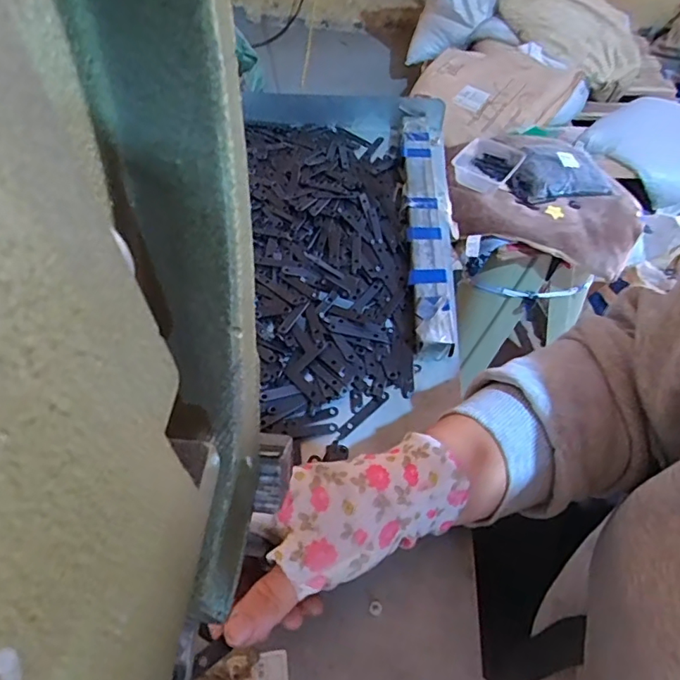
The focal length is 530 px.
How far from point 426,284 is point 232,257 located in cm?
33.7

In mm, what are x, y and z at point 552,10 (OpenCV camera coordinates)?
(784, -1218, 1965)

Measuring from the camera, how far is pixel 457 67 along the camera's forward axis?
6.571 ft

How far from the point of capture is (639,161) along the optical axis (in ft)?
5.750

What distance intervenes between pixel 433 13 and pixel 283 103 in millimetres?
1976

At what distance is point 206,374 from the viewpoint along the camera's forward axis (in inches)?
5.78

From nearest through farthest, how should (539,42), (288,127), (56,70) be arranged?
(56,70) < (288,127) < (539,42)

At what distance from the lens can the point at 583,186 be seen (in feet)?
3.382

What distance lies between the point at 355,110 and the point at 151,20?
56.7 cm

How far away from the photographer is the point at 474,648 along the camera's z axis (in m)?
0.310

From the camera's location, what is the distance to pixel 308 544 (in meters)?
0.261

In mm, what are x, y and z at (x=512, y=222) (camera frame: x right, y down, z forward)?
(313, -214, 965)

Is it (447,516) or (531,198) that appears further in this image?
(531,198)

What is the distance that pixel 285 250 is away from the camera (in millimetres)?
504

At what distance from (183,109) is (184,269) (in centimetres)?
3.9

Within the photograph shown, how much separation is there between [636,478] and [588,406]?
0.213 feet

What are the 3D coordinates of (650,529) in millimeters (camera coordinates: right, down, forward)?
(162, 99, 278)

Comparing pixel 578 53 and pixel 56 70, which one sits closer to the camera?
pixel 56 70

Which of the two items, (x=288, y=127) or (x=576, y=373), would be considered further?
(x=288, y=127)

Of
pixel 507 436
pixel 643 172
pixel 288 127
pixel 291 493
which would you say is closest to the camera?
pixel 291 493

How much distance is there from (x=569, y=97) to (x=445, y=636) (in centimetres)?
199.2

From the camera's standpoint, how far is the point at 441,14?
2.201 m

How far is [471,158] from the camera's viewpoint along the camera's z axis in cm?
109.2
